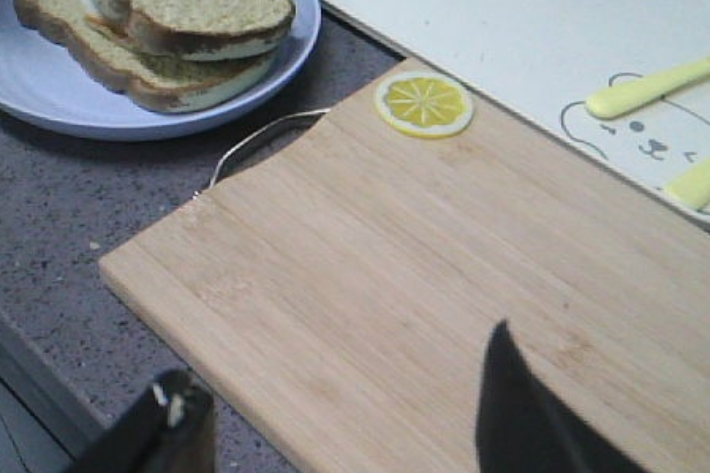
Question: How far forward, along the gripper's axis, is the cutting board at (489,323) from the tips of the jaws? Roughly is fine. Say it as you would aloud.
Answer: two hundred twenty millimetres

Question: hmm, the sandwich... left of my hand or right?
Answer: left

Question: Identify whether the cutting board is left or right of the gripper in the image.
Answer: right

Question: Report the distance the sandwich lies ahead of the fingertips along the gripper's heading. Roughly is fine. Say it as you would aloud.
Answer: three hundred forty-eight millimetres

